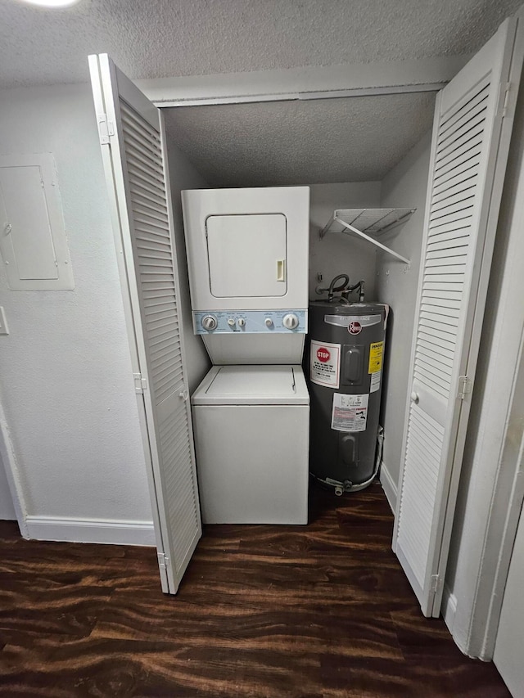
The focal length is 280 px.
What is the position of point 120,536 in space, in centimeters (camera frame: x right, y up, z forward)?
(-88, -116, 172)

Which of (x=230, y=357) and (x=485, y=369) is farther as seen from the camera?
(x=230, y=357)

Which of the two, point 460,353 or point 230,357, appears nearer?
point 460,353

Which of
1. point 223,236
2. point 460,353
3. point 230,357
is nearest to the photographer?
point 460,353

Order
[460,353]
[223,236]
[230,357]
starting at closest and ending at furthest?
[460,353], [223,236], [230,357]

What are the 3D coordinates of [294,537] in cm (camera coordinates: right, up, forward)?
(20, -118, 173)

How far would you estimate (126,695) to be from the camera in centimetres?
108

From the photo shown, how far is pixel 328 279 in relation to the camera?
7.98 feet

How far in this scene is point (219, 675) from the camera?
1.13 meters

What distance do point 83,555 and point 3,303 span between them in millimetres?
1526

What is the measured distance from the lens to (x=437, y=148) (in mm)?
1177

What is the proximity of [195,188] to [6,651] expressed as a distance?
2659mm

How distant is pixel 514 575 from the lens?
104 cm

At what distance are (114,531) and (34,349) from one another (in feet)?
3.92

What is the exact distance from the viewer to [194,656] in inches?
46.7

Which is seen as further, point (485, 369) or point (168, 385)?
point (168, 385)

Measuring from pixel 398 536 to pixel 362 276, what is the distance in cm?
189

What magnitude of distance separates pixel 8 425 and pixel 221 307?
55.8 inches

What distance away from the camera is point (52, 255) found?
1.39 m

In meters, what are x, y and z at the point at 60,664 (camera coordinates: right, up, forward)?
(-0.86, -1.35, 1.19)

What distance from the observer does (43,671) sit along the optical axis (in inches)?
45.8

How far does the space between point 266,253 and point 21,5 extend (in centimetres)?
119

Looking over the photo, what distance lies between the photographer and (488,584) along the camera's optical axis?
109 centimetres
